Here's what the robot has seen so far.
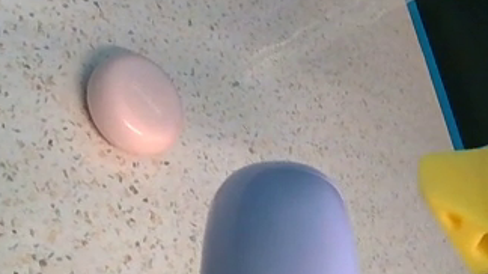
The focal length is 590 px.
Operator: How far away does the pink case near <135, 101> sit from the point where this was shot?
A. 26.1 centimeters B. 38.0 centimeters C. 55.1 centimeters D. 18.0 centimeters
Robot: A
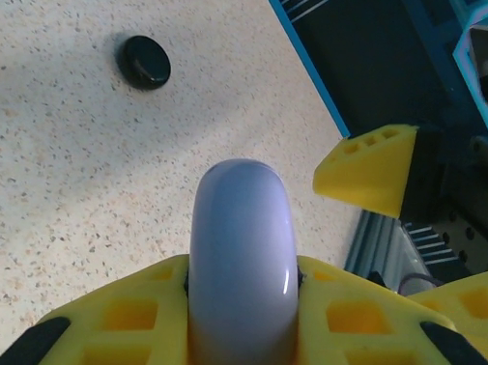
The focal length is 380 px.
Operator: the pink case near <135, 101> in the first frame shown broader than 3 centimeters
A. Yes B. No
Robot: A
